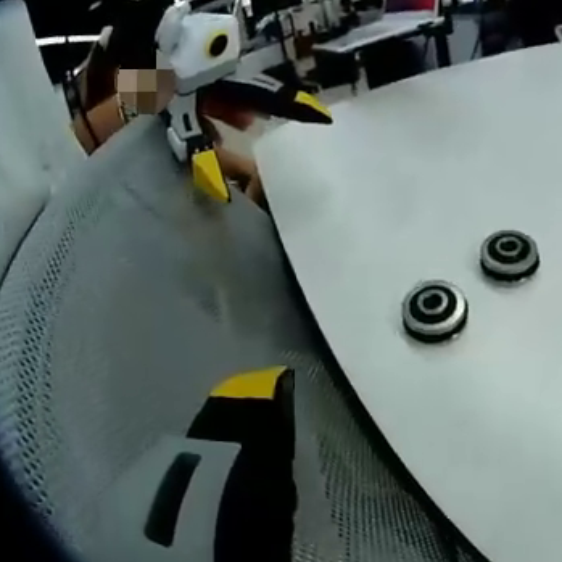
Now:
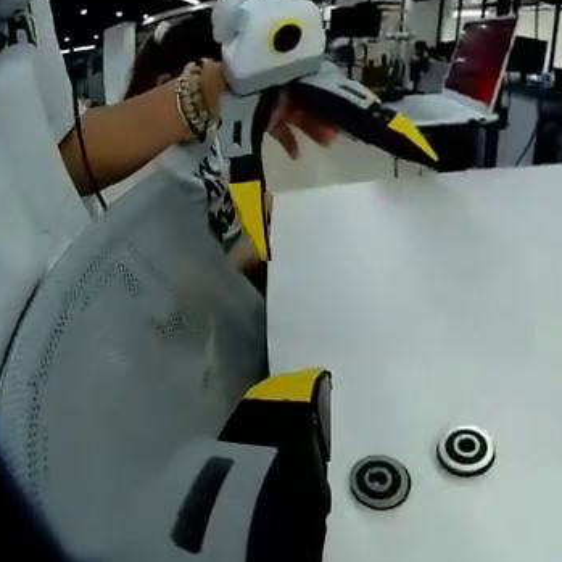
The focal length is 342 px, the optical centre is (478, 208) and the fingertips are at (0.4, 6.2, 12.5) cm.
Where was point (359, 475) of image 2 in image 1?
[413, 303]
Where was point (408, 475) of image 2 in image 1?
[461, 291]
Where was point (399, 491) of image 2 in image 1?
[455, 314]
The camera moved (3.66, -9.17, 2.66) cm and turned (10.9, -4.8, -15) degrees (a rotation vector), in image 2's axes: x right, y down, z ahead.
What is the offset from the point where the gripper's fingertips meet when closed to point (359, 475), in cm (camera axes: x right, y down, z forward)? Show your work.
Same point in image 1: (413, 303)
Lens distortion: too large to triangulate
Estimated depth: about 17.3 cm
Right of the camera: about -8.2 cm
Down from the camera: about 18.6 cm
Offset = (right, down, depth) - fingertips = (-8.2, 18.6, 17.3) - (0.4, 6.2, 12.5) = (-8.6, 12.4, 4.8) cm
If I closed now, would that point be between the fingertips? no
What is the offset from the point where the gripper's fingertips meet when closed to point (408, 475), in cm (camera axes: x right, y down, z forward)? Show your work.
Same point in image 1: (461, 291)
Lens distortion: too large to triangulate
Estimated depth: about 18.3 cm
Right of the camera: about -4.9 cm
Down from the camera: about 18.9 cm
Offset = (right, down, depth) - fingertips = (-4.9, 18.9, 18.3) - (0.4, 6.2, 12.5) = (-5.3, 12.7, 5.8) cm
If I closed now, would that point be between the fingertips? no
